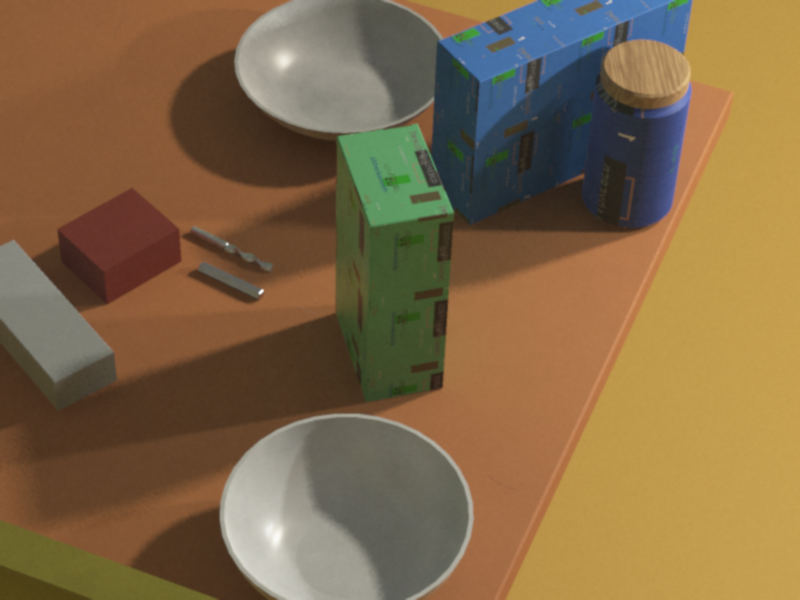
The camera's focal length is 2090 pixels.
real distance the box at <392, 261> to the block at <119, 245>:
0.26 m
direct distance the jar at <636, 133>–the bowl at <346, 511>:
0.38 m
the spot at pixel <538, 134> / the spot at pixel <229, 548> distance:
0.46 m
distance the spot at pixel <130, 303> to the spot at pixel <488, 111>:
0.31 m
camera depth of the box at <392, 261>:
1.45 m
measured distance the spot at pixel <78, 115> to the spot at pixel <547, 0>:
0.41 m
